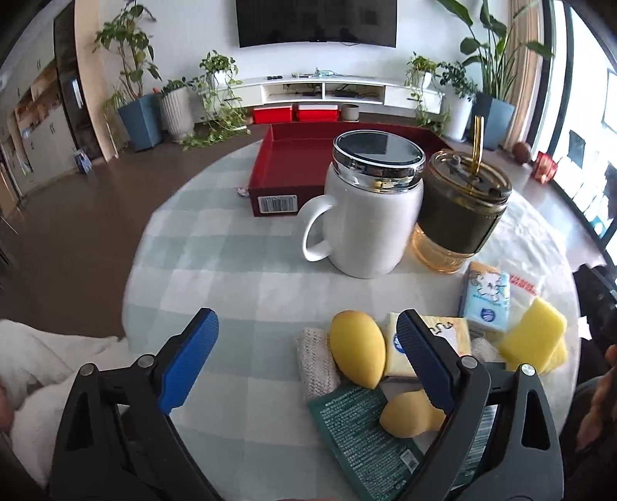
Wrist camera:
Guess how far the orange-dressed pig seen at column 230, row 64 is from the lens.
I can't tell, because I don't see any orange-dressed pig.
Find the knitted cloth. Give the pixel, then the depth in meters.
column 316, row 363, 0.148 m
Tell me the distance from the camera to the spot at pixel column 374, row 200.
The spot at pixel column 374, row 200 is at a depth of 0.155 m.
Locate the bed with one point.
I can't find the bed in this picture.
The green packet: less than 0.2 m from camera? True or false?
true
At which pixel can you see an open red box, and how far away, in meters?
column 293, row 161, 0.352 m
